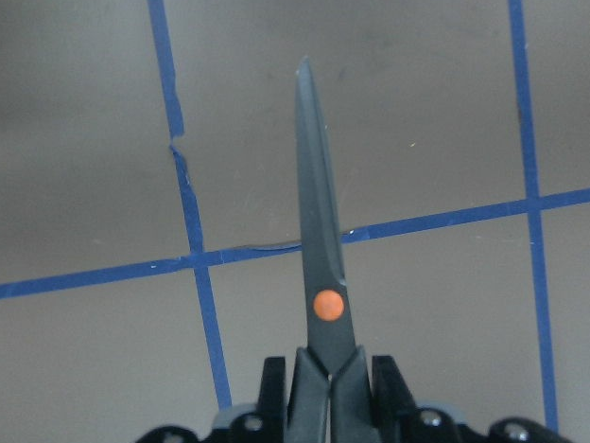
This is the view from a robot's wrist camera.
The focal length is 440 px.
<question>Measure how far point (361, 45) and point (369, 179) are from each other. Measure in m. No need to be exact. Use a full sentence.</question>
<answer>Measured point to point, point (361, 45) and point (369, 179) are 0.09 m apart.</answer>
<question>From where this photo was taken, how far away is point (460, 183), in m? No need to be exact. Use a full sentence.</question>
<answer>The camera is separated from point (460, 183) by 0.31 m.</answer>
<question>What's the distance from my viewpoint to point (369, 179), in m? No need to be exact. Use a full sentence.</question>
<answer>Point (369, 179) is at a depth of 0.30 m.</answer>
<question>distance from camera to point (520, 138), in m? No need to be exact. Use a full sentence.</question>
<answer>Point (520, 138) has a depth from the camera of 0.31 m.</answer>
